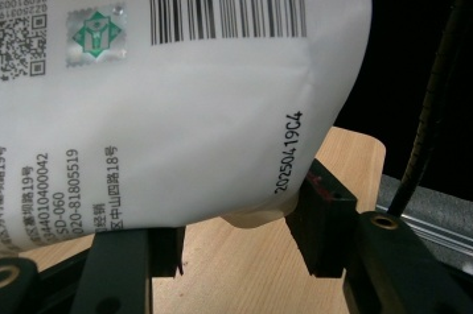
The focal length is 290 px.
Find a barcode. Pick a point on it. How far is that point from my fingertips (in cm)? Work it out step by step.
Where the fingertips would meet: pixel (232, 177), depth ≈ 11.4 cm
Barcode: pixel (186, 20), depth ≈ 5.7 cm
Ahead = object depth - fingertip depth = 5.7 - 11.4 = -5.7 cm
Right of the fingertips ≈ -1.4 cm
Down from the fingertips ≈ -3.5 cm
Distance = √(ahead² + right² + down²) = √((-5.7)² + (-1.4)² + (-3.5)²) = 6.8 cm
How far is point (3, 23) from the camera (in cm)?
6.0
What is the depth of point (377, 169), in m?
0.286
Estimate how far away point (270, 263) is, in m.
0.202
